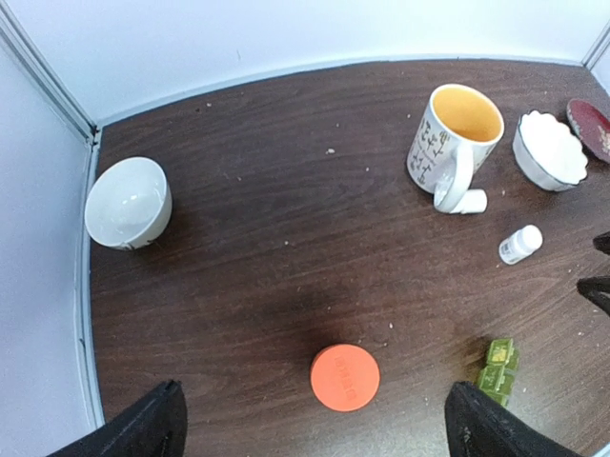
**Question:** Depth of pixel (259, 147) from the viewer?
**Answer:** ~42.7 cm

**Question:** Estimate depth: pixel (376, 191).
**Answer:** ~39.9 cm

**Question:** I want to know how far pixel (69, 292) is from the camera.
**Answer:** ~36.9 cm

